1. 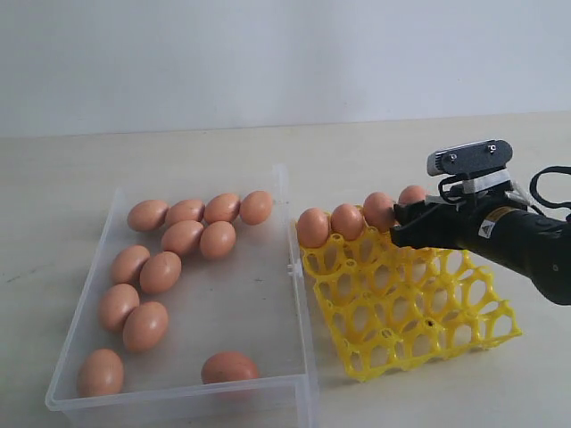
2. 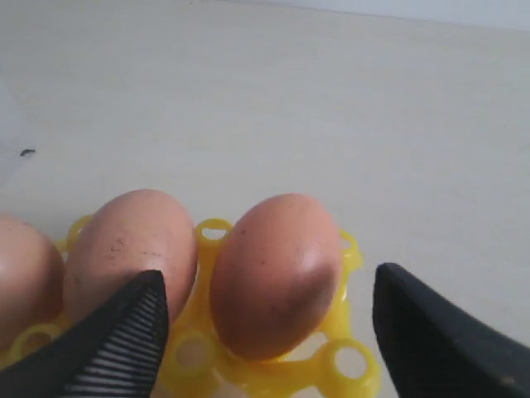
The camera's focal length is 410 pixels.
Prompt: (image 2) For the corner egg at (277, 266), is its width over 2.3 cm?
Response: Yes

